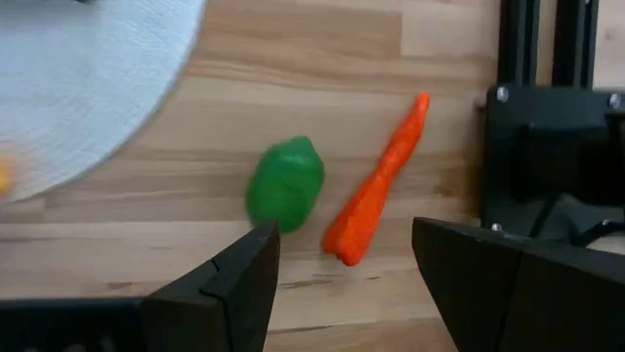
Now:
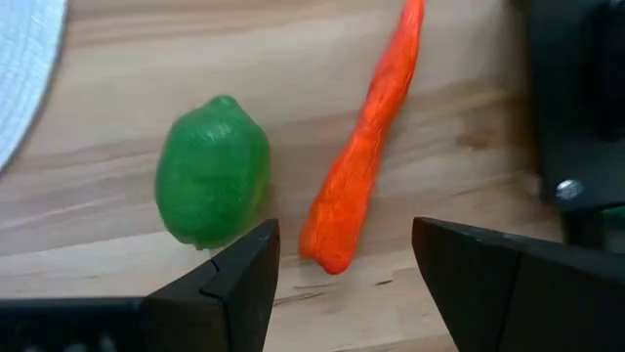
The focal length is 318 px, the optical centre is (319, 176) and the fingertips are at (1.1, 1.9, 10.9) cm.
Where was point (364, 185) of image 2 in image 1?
[378, 208]
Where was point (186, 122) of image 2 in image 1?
[280, 150]
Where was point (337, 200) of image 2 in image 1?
[361, 216]
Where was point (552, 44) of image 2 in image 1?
[498, 142]
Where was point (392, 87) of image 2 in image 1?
[404, 148]
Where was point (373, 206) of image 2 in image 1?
[379, 223]
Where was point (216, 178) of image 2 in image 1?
[298, 190]
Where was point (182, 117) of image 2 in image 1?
[275, 146]
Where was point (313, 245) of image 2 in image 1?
[343, 243]
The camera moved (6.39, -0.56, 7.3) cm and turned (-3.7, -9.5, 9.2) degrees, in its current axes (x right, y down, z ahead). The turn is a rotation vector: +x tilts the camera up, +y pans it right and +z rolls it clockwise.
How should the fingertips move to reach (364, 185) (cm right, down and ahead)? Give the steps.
In image 1: (378, 208)
Lens distortion: small
Without the rotation = (378, 208) rotated by (3.7, 9.5, -9.2) degrees = (437, 174)
Parallax in x = 437 − 364 = 73 px
Pixels from centre = 437 − 319 = 118 px
Depth = (focal length × move right − pixels from centre × move ahead) ÷ parallax = (318 × 6.39 − 118 × 7.3) ÷ 73 = (2032.02 − 861.4) ÷ 73 = 1170.62 ÷ 73 = 16.0 cm
Right of the camera = (x − centre x) × depth ÷ focal length = (364 − 319) × 16.0 ÷ 318 = 2.3 cm
Down from the camera = (y − centre y) × depth ÷ focal length = (185 − 176) × 16.0 ÷ 318 = 0.5 cm
From the fingertips = (right, down, depth) − fingertips = (2.3, 0.5, 16.0) − (1.1, 1.9, 10.9) = (1.2, -1.4, 5.1) cm
Would closing now pinch that exact spot? no
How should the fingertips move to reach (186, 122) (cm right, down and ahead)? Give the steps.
In image 1: (280, 150)
Lens distortion: small
Without the rotation = (280, 150) rotated by (3.7, 9.5, -9.2) degrees = (327, 132)
Parallax in x = 327 − 186 = 141 px
Pixels from centre = 327 − 319 = 8 px
Depth = (focal length × move right − pixels from centre × move ahead) ÷ parallax = (318 × 6.39 − 8 × 7.3) ÷ 141 = (2032.02 − 58.4) ÷ 141 = 1973.62 ÷ 141 = 14.0 cm
Right of the camera = (x − centre x) × depth ÷ focal length = (186 − 319) × 14.0 ÷ 318 = -5.9 cm
Down from the camera = (y − centre y) × depth ÷ focal length = (122 − 176) × 14.0 ÷ 318 = -2.4 cm
From the fingertips = (right, down, depth) − fingertips = (-5.9, -2.4, 14.0) − (1.1, 1.9, 10.9) = (-7.0, -4.3, 3.1) cm
Would closing now pinch that exact spot? no
